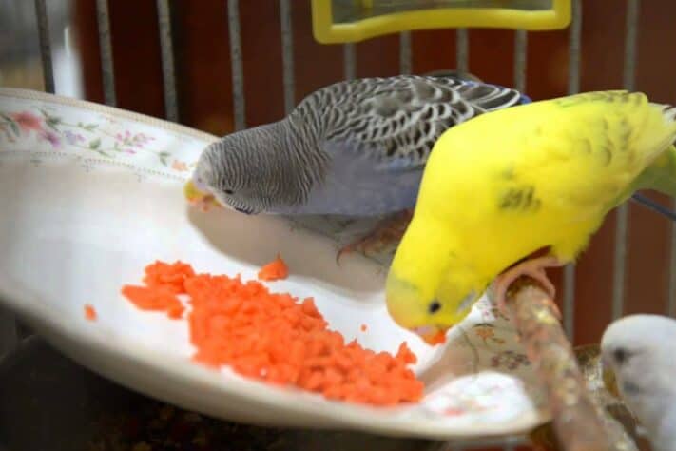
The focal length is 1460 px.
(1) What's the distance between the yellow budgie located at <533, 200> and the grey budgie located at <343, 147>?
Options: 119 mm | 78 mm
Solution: 78 mm
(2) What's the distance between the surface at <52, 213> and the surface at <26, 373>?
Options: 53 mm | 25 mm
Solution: 53 mm
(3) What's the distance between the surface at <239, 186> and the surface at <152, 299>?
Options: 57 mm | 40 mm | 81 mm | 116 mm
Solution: 57 mm
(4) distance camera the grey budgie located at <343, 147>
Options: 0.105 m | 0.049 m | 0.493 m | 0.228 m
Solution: 0.493 m
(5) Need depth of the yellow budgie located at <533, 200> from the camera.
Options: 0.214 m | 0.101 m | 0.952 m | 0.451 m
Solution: 0.451 m
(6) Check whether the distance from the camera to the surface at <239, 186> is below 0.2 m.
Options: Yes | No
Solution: No
